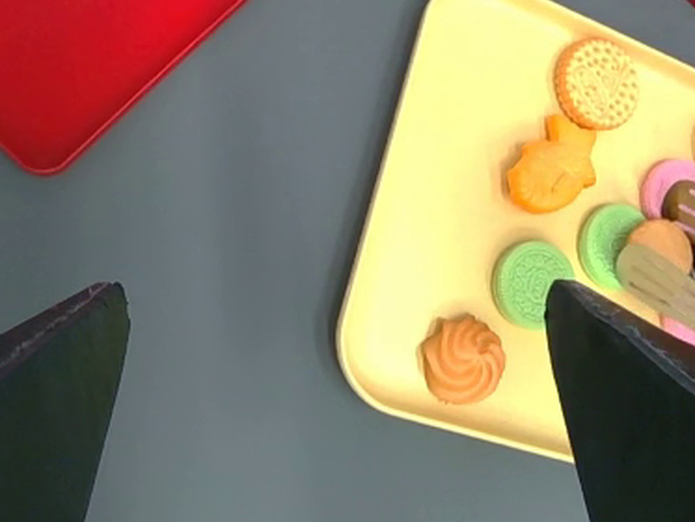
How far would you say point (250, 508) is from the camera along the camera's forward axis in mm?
324

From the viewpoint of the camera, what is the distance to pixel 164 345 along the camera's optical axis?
0.314 metres

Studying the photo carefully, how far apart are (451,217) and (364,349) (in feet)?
0.254

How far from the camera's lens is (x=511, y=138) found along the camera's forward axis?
0.368 m

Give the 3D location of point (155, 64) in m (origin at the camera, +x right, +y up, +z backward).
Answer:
(-0.085, 0.087, -0.315)

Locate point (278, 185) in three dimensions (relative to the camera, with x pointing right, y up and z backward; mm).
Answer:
(-32, 35, -331)

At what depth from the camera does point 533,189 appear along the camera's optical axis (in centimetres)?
35.2

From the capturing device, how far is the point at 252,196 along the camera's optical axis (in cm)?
32.7

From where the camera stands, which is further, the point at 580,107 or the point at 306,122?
the point at 580,107

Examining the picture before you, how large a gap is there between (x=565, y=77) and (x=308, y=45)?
0.441 ft

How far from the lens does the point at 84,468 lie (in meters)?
0.127

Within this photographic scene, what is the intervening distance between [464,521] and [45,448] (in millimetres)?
283

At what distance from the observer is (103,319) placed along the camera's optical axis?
13.5 centimetres

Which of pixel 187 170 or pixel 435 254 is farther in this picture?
pixel 435 254

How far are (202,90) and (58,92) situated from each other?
6.1cm

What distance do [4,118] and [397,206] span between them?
0.178 metres

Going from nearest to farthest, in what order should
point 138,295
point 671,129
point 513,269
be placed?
point 138,295 → point 513,269 → point 671,129

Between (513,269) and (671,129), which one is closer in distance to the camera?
(513,269)

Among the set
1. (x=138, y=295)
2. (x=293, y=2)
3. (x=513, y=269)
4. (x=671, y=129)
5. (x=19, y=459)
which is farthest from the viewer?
(x=671, y=129)

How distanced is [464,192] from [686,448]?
0.274 m

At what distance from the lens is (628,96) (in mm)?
381

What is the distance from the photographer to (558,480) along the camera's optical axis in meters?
0.374

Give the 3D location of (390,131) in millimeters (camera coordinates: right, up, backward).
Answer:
(20, 61, -340)
